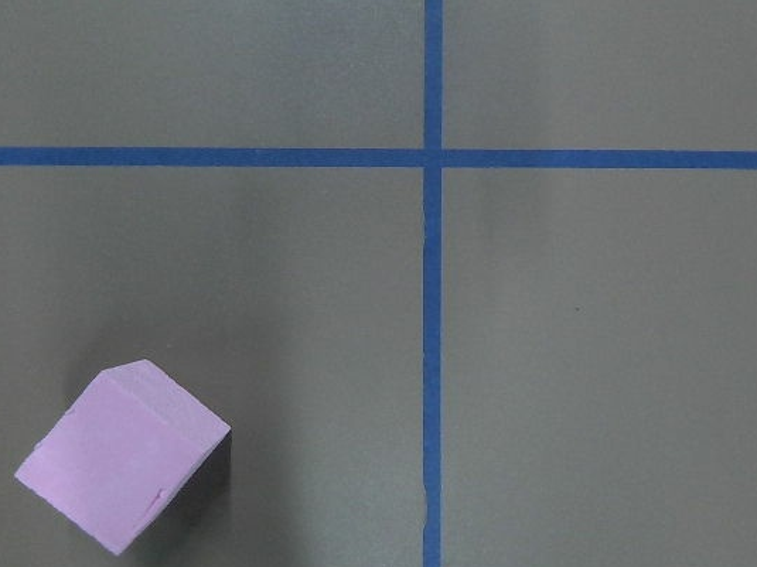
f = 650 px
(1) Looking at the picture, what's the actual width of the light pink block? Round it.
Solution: Approx. 0.08 metres
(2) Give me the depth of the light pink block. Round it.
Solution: Approx. 0.29 metres
